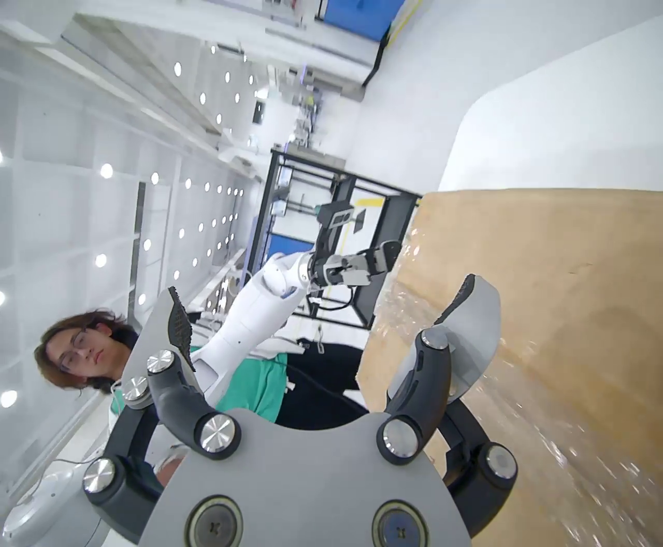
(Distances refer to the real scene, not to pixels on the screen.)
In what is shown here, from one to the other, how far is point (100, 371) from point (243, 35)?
178.34 inches

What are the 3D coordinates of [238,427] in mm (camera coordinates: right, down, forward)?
(-19, 38, 61)

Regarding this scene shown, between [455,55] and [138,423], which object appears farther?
[455,55]

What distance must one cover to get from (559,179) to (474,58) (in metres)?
1.912

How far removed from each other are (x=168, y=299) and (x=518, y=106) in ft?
1.616

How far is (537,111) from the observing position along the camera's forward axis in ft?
0.978

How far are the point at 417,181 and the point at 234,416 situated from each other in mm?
2202

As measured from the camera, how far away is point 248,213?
20.133 feet

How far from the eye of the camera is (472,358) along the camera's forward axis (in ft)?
0.234

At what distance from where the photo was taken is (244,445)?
59 mm

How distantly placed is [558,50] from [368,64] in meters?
3.455

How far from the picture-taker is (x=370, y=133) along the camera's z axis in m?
3.412

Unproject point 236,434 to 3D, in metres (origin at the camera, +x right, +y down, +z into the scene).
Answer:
(-0.018, 0.039, 0.058)

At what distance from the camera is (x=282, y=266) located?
0.506 meters

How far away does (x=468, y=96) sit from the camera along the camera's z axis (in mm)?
1492

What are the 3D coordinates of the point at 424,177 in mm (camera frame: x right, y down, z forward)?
(836, -709, 1864)

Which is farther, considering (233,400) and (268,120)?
(268,120)

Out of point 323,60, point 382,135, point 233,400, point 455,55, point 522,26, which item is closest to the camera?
point 233,400

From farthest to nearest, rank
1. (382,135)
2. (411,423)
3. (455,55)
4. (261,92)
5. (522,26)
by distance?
(261,92) → (382,135) → (455,55) → (522,26) → (411,423)

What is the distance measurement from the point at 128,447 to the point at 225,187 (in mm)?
6531

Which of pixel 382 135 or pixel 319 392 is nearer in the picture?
pixel 319 392

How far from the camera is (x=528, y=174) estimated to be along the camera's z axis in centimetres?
30.4

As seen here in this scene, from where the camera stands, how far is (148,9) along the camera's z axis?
275.1 cm
